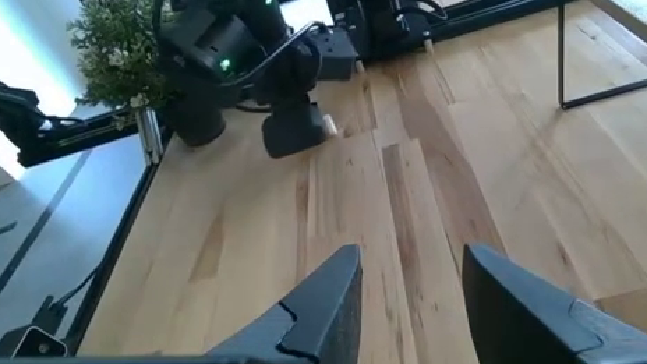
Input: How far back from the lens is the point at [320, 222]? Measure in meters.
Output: The point at [320, 222] sits about 0.462 meters away.
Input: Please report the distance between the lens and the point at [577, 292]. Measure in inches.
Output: It's about 12.3 inches away.
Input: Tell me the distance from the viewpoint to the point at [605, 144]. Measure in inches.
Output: 15.9 inches or so.
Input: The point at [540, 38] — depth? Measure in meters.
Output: 0.578 meters from the camera.
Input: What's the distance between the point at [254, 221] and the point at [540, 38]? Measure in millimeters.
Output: Roughly 441 millimeters in a straight line.
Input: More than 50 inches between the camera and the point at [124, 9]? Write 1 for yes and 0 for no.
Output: 0
